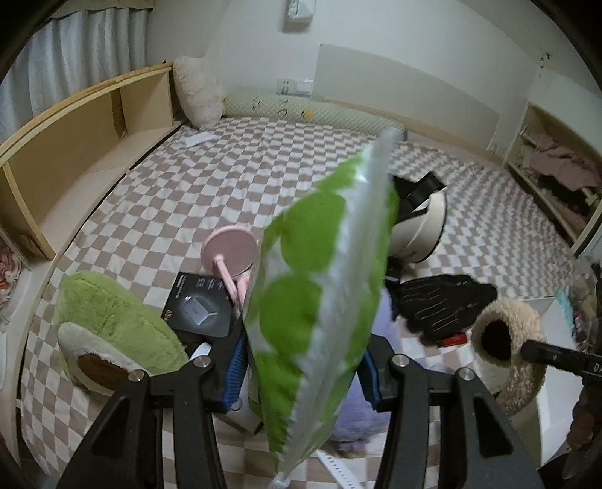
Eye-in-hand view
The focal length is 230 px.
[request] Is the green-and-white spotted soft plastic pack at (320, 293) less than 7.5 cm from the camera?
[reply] yep
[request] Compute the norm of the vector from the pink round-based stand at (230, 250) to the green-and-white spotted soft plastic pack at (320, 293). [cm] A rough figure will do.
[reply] 30 cm
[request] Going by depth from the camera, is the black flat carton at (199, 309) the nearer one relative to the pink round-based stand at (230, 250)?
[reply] yep
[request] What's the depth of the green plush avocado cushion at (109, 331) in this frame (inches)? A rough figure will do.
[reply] 5 in
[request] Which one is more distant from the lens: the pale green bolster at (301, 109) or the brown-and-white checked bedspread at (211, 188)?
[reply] the pale green bolster
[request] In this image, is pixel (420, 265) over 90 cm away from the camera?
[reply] nope
